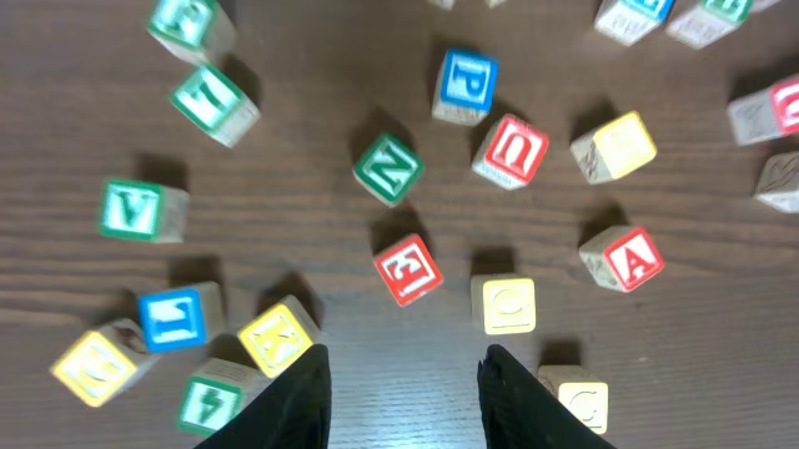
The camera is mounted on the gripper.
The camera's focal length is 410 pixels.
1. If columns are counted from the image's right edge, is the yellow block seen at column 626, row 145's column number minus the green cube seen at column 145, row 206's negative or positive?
negative
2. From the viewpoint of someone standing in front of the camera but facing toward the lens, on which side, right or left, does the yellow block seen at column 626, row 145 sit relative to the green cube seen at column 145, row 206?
left
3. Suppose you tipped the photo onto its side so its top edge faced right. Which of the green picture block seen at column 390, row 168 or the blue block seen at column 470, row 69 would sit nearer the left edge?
the green picture block
